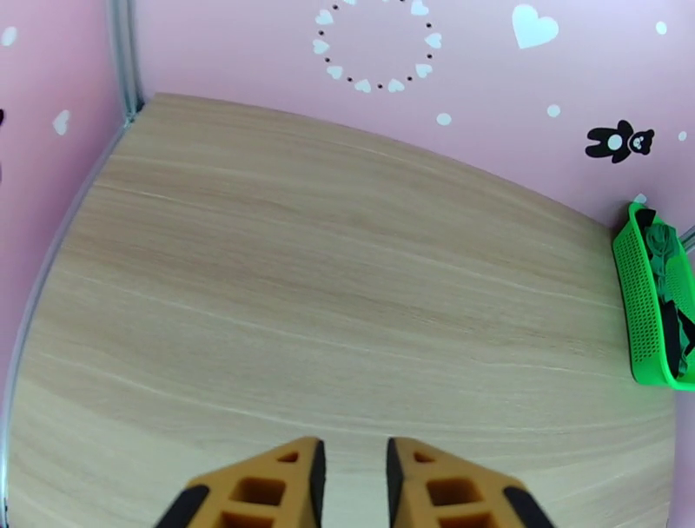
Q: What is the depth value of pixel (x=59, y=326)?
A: 0.297 metres, roughly.
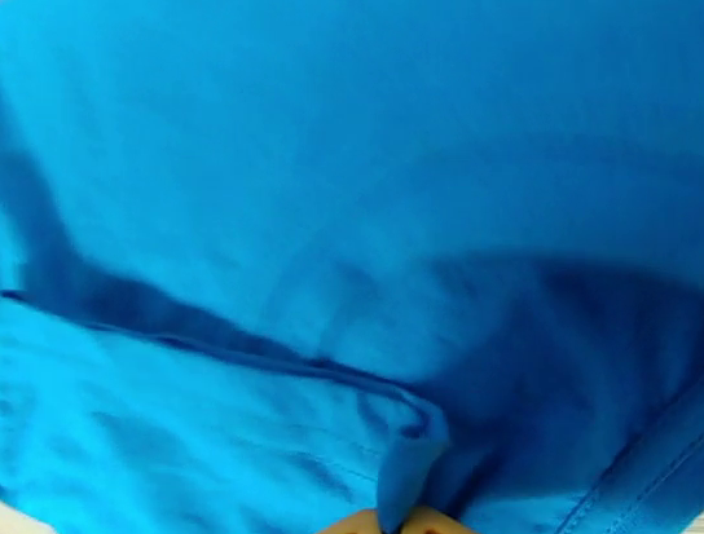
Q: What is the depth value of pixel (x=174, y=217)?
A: 0.130 metres, roughly.
